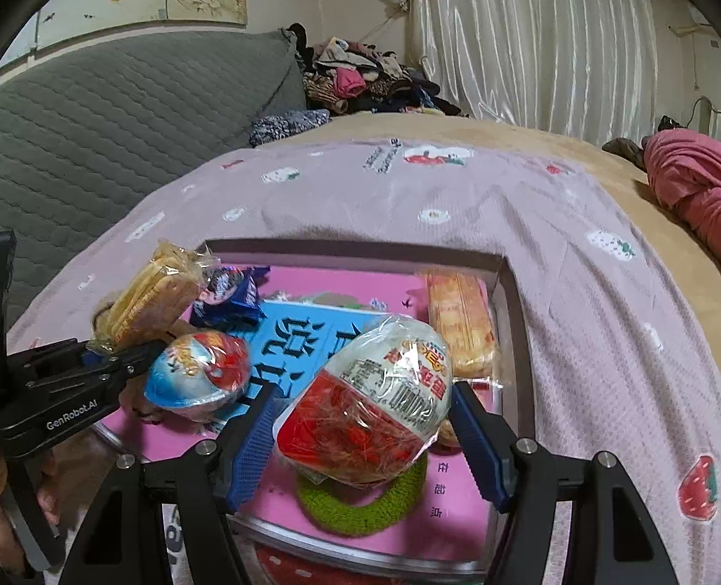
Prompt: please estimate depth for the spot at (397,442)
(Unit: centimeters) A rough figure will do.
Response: 9 cm

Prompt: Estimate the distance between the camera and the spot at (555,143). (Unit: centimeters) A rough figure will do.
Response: 79 cm

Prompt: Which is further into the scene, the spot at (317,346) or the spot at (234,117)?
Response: The spot at (234,117)

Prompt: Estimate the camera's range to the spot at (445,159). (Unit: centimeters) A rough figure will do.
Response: 51 cm

